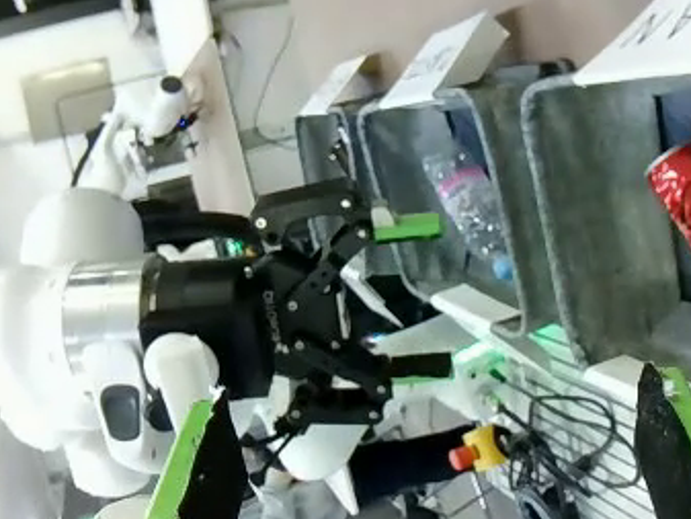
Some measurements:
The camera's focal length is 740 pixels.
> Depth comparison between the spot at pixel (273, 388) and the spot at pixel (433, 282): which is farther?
The spot at pixel (433, 282)
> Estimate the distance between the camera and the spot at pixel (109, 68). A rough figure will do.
About 566 centimetres
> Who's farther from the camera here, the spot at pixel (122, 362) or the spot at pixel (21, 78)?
The spot at pixel (21, 78)
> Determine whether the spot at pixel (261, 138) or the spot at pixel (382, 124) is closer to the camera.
The spot at pixel (382, 124)
